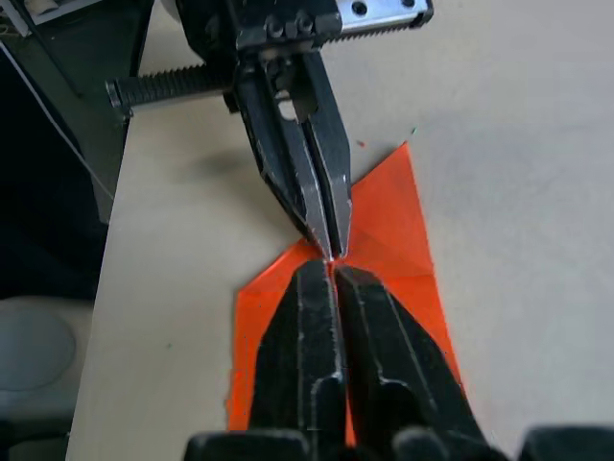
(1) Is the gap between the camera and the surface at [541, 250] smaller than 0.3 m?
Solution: Yep
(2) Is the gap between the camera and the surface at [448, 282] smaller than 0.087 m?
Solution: Nope
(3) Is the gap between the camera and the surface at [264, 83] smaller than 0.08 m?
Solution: Nope
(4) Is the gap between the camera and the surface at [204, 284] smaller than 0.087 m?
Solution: Nope
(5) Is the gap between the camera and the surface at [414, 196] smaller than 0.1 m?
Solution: Nope
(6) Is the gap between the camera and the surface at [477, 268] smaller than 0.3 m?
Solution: Yep
